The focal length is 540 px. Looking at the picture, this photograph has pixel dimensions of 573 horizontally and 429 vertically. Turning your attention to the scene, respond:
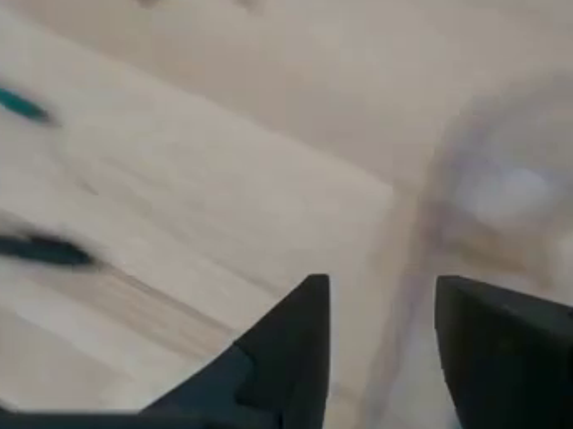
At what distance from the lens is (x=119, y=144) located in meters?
0.28

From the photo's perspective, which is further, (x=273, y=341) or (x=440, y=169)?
(x=440, y=169)

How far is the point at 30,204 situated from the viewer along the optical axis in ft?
0.97

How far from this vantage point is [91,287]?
0.943 ft

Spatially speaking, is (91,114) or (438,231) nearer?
(438,231)

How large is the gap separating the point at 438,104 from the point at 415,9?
0.148 feet

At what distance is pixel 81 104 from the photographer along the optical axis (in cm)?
28.5

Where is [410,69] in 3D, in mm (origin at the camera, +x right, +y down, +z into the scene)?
(57, -67, 244)

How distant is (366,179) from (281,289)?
0.07 metres

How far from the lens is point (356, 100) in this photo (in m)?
0.25

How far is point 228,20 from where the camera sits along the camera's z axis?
26.5cm

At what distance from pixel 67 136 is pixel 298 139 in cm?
12.1

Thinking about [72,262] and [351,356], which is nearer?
[351,356]

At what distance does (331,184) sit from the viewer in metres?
0.26

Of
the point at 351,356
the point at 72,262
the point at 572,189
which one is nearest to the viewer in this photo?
the point at 572,189

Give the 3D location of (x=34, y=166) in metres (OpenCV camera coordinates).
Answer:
(-0.130, -0.025, 0.293)

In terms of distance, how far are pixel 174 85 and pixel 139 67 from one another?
0.069ft

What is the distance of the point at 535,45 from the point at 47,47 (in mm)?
241

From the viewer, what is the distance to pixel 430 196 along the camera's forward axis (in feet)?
0.80

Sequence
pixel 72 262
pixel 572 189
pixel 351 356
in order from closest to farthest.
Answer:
pixel 572 189 < pixel 351 356 < pixel 72 262

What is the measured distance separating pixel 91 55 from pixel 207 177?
89mm

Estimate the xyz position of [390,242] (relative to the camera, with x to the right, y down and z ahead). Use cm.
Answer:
(4.8, 1.3, 24.9)

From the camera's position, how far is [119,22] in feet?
0.92
